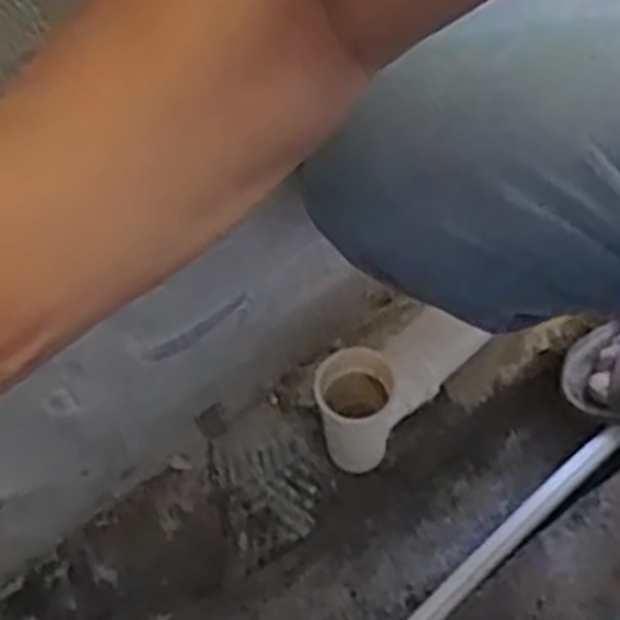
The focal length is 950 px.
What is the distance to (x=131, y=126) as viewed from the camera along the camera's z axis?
0.944 ft

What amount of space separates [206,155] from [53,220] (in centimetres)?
5.7

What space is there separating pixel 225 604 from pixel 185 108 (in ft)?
1.697

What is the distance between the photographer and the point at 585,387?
776 millimetres

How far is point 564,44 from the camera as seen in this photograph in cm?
46.0

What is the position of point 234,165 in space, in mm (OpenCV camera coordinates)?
(-24, -46, 317)

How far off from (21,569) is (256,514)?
174 mm

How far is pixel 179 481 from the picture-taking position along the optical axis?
2.388 ft

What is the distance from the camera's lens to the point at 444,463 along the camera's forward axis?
0.763 meters

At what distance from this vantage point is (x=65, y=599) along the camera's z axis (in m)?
0.694

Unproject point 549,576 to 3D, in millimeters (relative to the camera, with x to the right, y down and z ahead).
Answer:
(179, 199, 685)

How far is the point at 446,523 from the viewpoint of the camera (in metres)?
0.759

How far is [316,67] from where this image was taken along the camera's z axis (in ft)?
1.059

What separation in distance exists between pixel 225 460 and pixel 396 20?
481mm

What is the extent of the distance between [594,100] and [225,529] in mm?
425

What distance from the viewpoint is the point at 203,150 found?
30.4 centimetres

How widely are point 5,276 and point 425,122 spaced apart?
0.806 feet

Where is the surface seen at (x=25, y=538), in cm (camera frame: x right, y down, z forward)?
(-19.6, 15.9, 66.0)
